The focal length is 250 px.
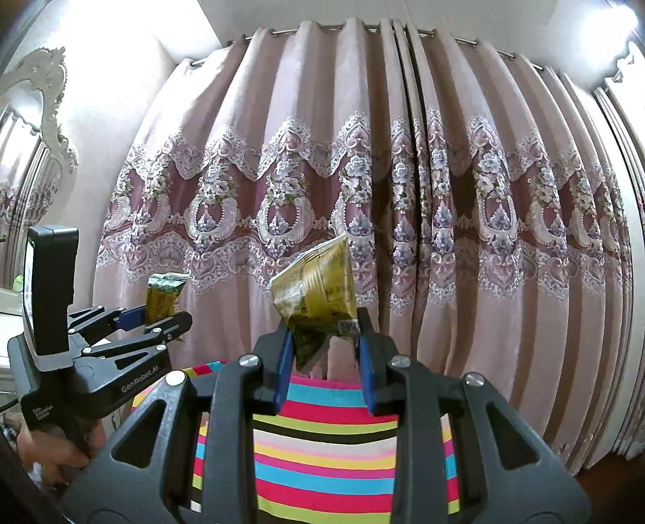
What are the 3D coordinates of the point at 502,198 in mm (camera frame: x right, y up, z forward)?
(530, 163, 590)

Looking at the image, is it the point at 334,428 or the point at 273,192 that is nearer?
the point at 334,428

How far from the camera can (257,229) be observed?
33.81 inches

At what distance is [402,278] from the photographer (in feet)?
2.333

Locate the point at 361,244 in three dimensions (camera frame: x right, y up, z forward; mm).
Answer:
(108, 25, 726)

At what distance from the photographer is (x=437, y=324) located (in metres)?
0.636

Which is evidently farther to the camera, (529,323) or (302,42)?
(302,42)

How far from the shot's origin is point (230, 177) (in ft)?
2.795

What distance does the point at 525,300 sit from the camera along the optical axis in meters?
0.571

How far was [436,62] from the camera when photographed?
0.767 m

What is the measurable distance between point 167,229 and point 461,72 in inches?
53.72

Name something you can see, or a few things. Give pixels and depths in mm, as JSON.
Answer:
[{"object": "yellow packet", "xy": [318, 290], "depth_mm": 107}]

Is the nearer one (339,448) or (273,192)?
(339,448)

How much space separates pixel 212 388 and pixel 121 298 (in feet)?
3.324

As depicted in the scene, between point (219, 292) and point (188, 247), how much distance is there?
216mm

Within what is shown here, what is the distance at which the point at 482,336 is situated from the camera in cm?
57.9

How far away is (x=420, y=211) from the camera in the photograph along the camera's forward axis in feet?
2.409

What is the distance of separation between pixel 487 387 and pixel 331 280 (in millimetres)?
77
